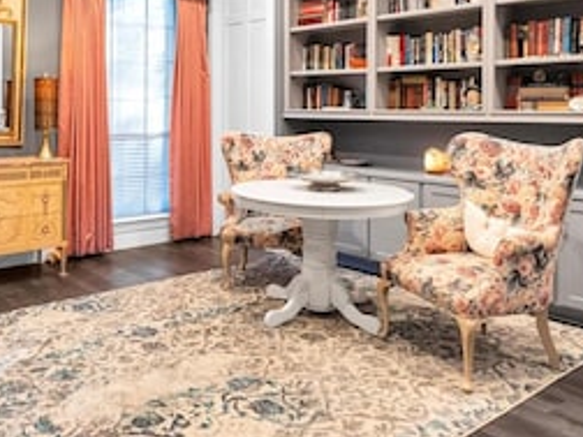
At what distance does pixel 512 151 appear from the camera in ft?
11.2

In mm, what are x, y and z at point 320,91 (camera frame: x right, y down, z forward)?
(196, -1059, 5069)

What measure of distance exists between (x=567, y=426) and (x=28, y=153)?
369cm

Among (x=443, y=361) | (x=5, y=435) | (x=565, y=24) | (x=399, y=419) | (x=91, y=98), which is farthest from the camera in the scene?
(x=91, y=98)

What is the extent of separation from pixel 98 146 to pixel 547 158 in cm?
317

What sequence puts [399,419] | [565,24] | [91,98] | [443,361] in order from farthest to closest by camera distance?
[91,98], [565,24], [443,361], [399,419]

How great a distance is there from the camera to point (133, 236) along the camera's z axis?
17.1 feet

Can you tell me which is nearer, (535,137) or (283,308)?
(283,308)

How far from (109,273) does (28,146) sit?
3.84ft

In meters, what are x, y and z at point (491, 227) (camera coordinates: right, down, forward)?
(0.94, 0.02, 3.33)

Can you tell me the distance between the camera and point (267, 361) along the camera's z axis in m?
2.97

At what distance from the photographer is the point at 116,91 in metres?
5.03

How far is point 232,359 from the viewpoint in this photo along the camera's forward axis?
296 centimetres

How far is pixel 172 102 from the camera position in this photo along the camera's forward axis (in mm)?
5330

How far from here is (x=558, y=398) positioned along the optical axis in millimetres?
2877

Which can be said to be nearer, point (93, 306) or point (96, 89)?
point (93, 306)

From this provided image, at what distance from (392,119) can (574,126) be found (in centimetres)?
113

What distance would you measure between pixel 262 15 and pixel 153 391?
3599 mm

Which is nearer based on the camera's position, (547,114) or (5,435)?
(5,435)

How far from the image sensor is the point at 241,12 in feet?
17.5

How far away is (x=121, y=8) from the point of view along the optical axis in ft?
16.2

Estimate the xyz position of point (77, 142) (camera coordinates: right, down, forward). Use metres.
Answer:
(-1.72, -0.61, 4.63)

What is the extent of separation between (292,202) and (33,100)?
8.13ft
